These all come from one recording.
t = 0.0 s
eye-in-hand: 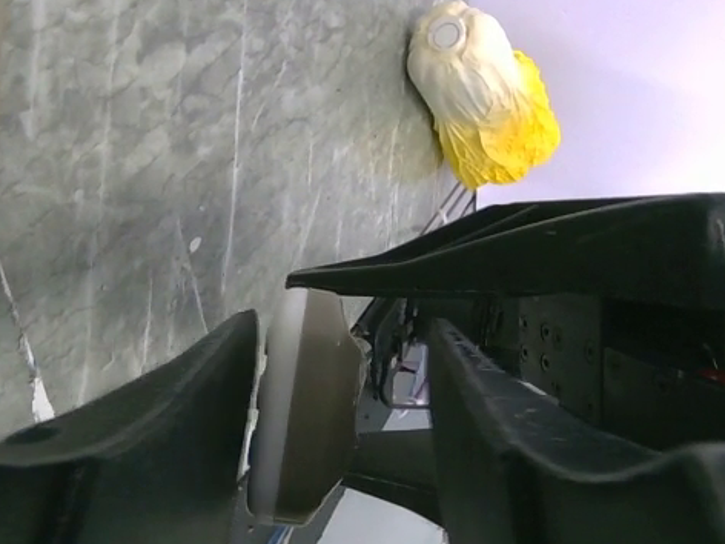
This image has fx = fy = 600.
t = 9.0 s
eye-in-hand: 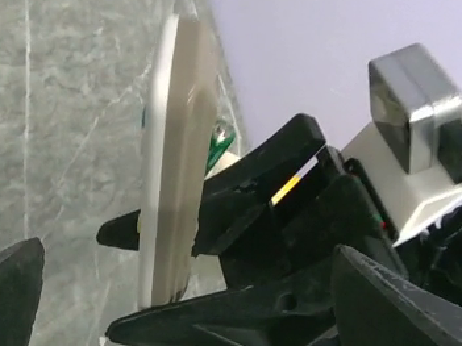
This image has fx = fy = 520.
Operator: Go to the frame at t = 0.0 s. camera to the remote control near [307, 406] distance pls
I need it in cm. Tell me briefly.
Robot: Somewhere near 12.5 cm.
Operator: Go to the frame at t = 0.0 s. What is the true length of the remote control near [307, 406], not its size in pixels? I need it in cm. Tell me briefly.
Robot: That's around 4.8 cm.
